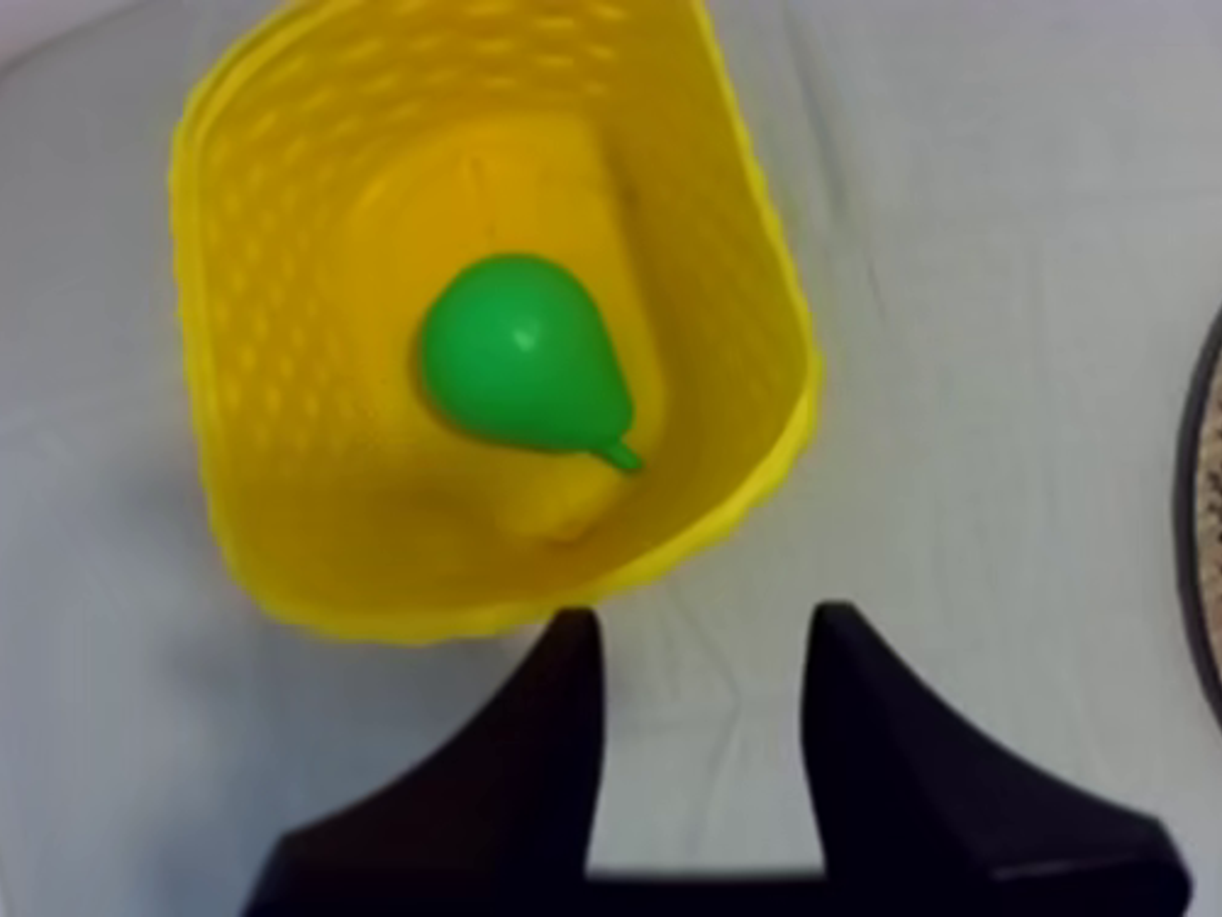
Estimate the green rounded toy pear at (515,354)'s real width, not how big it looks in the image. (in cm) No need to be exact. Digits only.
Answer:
8
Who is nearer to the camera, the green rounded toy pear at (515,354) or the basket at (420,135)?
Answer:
green rounded toy pear
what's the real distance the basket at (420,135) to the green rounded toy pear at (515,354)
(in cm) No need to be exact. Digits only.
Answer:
13
